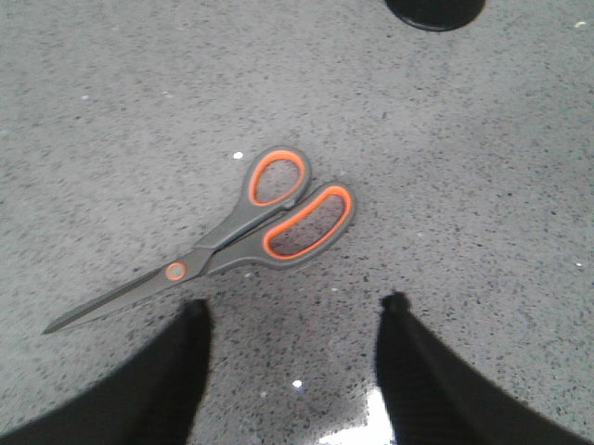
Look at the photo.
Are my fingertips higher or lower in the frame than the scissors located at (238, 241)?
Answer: In the frame, the fingertips appear lower than the scissors located at (238, 241).
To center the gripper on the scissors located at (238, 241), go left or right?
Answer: That's left.
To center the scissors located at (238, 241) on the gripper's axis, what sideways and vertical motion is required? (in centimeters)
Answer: It's 3.5 centimeters left and 5.1 centimeters down in the gripper's frame.
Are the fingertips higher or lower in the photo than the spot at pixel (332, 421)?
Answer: In the photo, the fingertips appear higher than the spot at pixel (332, 421).
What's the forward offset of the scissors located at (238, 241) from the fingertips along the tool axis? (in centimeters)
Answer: Estimated 16.4 centimeters.
